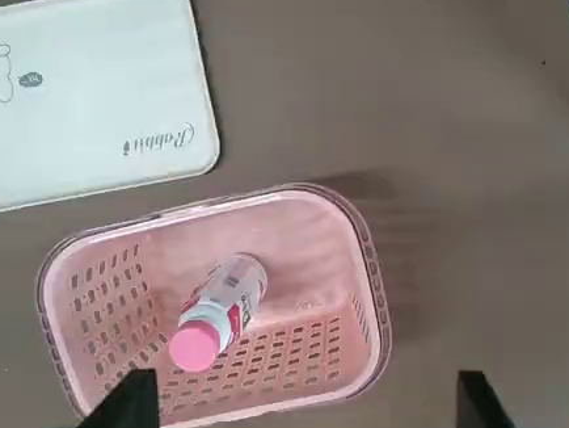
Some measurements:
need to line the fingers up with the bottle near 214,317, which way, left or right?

Left.

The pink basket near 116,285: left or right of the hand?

Left.

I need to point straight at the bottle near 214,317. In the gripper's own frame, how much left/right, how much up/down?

Left by 10cm, down by 7cm.

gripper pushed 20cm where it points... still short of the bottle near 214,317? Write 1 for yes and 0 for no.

1

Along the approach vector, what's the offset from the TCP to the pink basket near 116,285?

37cm.

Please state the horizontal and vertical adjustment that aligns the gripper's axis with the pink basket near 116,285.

Left by 23cm, down by 7cm.

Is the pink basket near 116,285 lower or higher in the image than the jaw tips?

Higher.

